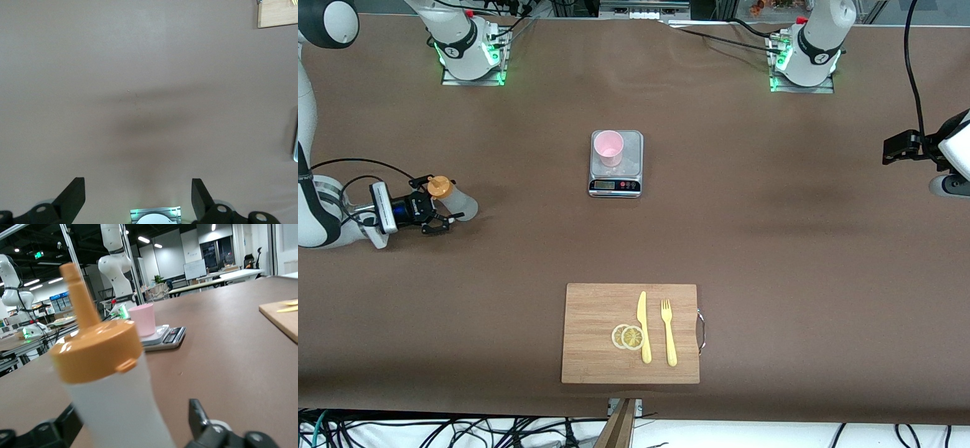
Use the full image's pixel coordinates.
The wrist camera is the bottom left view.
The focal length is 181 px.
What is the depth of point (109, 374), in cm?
8.6
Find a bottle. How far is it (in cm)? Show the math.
Position in the image: (112, 397)
Edge pixels: (59, 376), (142, 348)
Size in the image = √((142 - 59)² + (376 - 348)²) = 88 px
True size ≈ 4.4 cm
Depth = focal length · true size / size in the image = 181 · 4.4 / 88 = 9.1 cm
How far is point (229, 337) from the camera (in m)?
0.464
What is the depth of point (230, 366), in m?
0.334
